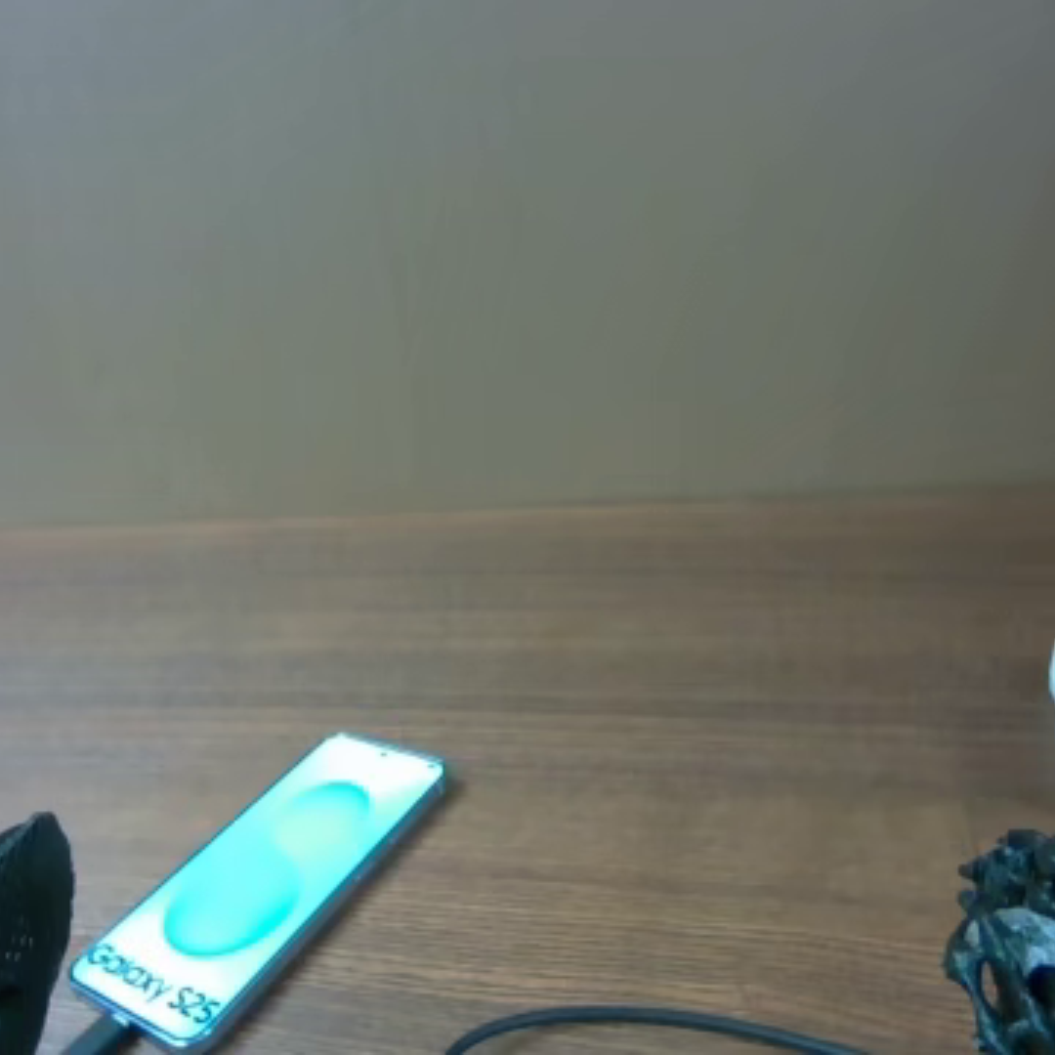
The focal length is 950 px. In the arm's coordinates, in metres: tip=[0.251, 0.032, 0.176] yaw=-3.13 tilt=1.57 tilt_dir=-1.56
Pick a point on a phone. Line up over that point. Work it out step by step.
Phone: at (177, 971)
Going straight down, the gripper lands: below the image
Gap right in the image ≈ -0.142 m
Gap up in the image ≈ 0.152 m
Image right, in the arm's axes = (cos(yaw), sin(yaw)) = (cos(-3.13), sin(-3.13)) = (-1.000, -0.012)
Image up, in the arm's axes = (-sin(yaw), cos(yaw)) = (0.012, -1.000)
Move = gap right × image right + gap up × image up = -0.142 × (-1.000, -0.012) + 0.152 × (0.012, -1.000) = (0.144, -0.150) m
Target = tip + move = (0.251, 0.032) + (0.144, -0.150) = (0.395, -0.118) m
Distance to move = √(0.144² + (-0.150)²) = 0.208 m
Lined up before moving (within 0.02 m)? 0.208 ≥ 0.02, so no
